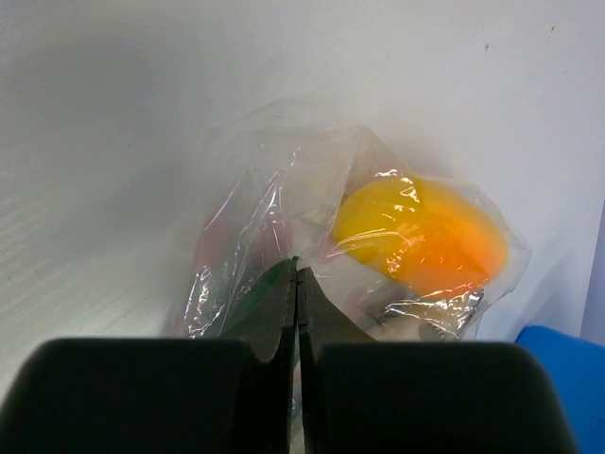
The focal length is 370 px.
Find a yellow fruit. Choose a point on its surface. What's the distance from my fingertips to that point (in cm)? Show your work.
Where the fingertips would meet: at (299, 278), depth ≈ 14.9 cm
Yellow fruit: at (414, 231), depth ≈ 19.4 cm
Forward = object depth - fingertip depth = 19.4 - 14.9 = 4.5 cm
Right of the fingertips ≈ 6.0 cm
Down from the fingertips ≈ -1.9 cm
Distance = √(forward² + right² + down²) = √(4.5² + 6.0² + (-1.9)²) = 7.7 cm
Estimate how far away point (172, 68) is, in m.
0.132
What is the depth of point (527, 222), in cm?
36.8
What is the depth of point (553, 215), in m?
0.405
